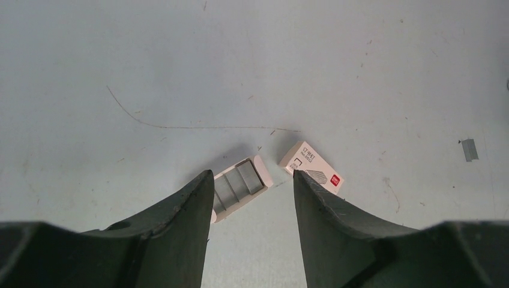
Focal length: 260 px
Operator: After going 8.8 cm forward, am I still short of the small white box at (302, 159)?
Robot: No
Operator: What lateral correction lines the TCP up with the small white box at (302, 159)?
Robot: Right: 4 cm
